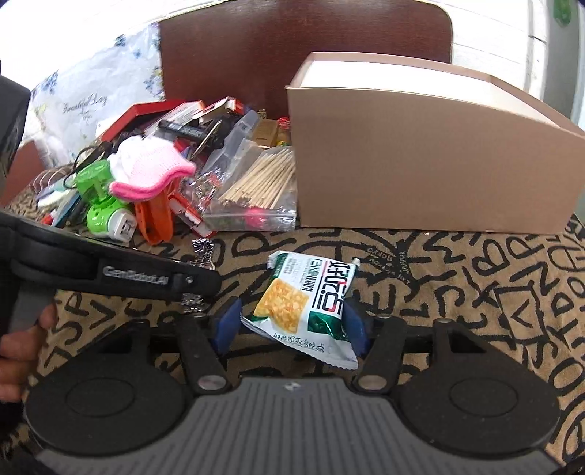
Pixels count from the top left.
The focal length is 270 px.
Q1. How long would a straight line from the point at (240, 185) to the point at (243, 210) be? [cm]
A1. about 2.5 cm

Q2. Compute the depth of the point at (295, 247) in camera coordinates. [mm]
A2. about 216 mm

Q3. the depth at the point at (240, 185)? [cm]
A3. about 21.9 cm

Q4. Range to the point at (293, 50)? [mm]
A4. about 343 mm

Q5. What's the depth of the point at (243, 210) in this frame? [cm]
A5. about 20.9 cm

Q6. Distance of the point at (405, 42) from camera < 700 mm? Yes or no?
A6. yes

